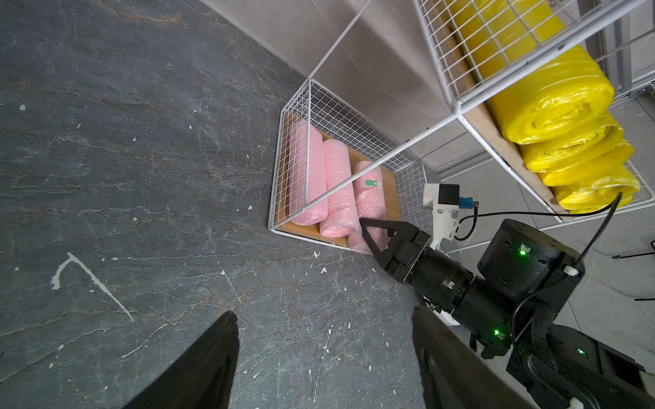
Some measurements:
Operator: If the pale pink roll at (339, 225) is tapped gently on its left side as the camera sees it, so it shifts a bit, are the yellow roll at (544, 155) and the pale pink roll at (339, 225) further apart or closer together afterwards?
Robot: closer together
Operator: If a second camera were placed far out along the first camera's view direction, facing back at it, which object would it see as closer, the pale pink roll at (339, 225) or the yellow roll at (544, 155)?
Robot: the pale pink roll
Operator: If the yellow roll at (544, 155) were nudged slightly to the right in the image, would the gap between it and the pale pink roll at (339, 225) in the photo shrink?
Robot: no
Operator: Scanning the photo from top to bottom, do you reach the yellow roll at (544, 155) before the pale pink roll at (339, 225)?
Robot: yes
